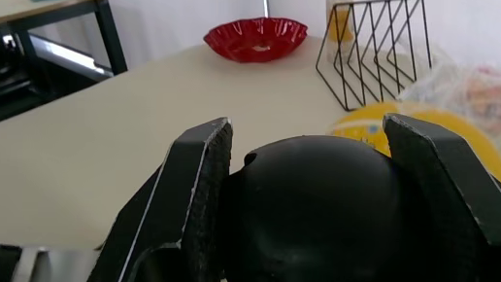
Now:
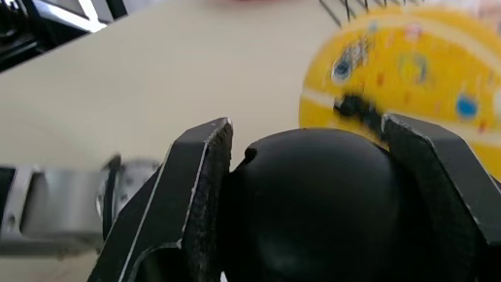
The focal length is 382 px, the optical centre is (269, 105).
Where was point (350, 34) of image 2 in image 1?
[351, 125]
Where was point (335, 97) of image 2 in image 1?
hidden
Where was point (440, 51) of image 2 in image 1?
hidden
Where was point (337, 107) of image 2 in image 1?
hidden
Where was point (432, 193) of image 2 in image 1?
on the gripper
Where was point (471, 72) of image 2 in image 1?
hidden
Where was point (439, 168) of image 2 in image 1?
on the gripper
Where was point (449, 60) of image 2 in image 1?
hidden
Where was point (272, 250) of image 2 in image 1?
on the gripper
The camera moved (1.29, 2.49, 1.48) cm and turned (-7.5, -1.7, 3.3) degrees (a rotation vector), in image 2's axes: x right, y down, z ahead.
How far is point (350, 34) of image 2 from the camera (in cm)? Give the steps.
In image 1: (351, 125)
Lens distortion: small
With the camera's turn undone = (351, 125) rotated by (7.5, 1.7, -3.3) degrees = (363, 70)
Disparity in y = 70 - 34 = 36 px
Pixels from centre = 70 - 105 = -35 px
Depth = (focal length * move down - pixels from centre * move ahead) / disparity = (382 * 2.49 - (-35) * 1.48) / 36 = (951.18 - (-51.8)) / 36 = 1002.98 / 36 = 27.9 cm
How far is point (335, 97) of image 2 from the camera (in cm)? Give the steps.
In image 1: hidden, so can't triangulate
Estimated depth ≈ 26.2 cm
